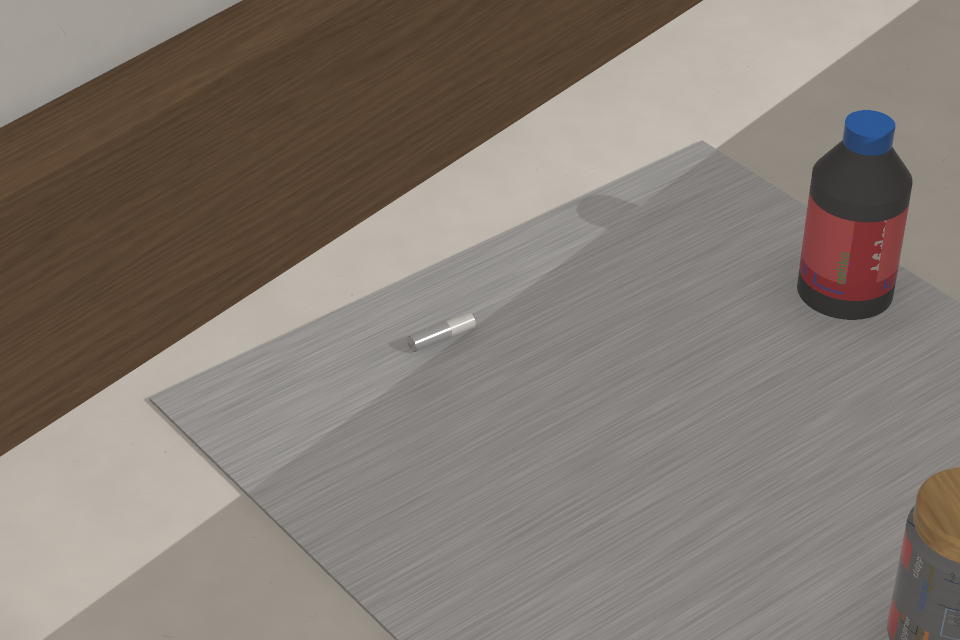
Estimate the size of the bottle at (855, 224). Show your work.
Physical span ≈ 13.3 cm
Edges: (842, 318), (871, 110)
Span in pixels = √((871 - 842)² + (318 - 110)²) = 210 px
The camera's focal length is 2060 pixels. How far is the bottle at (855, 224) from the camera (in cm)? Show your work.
Depth = focal length × physical span / span in pixels = 2060 × 13.3 / 210 = 130.5 cm
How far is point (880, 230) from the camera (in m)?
1.245
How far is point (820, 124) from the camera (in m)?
1.466
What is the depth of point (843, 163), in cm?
123.6
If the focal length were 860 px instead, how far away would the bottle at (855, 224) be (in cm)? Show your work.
Depth = focal length × physical span / span in pixels = 860 × 13.3 / 210 = 54.5 cm
